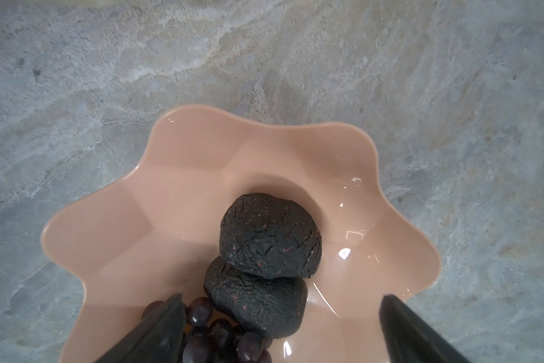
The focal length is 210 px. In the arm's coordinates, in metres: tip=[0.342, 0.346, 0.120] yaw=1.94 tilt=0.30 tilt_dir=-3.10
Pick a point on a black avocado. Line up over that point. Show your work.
Black avocado: at (270, 238)
Going straight down, the gripper lands at: (280, 255)
Offset right in the picture ≈ -0.006 m
Offset up in the picture ≈ 0.012 m
Picture right, in the arm's axes = (cos(yaw), sin(yaw)) = (cos(1.94), sin(1.94)) = (-0.361, 0.933)
Picture up, in the arm's axes = (-sin(yaw), cos(yaw)) = (-0.933, -0.361)
Move = offset right · picture right + offset up · picture up = -0.006 · (-0.361, 0.933) + 0.012 · (-0.933, -0.361) = (-0.009, -0.010) m
New position = tip + move = (0.342, 0.346) + (-0.009, -0.010) = (0.333, 0.336) m
Distance to move = √((-0.009)² + (-0.010)²) = 0.013 m
Already lined up (within 0.02 m)? 0.013 < 0.02, so yes
